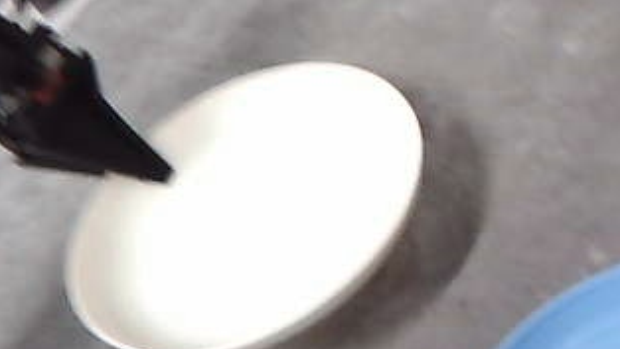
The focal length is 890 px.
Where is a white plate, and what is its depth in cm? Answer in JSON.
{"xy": [297, 156], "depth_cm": 50.8}
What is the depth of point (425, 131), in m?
0.506
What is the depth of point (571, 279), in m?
0.407
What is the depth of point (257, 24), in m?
0.653
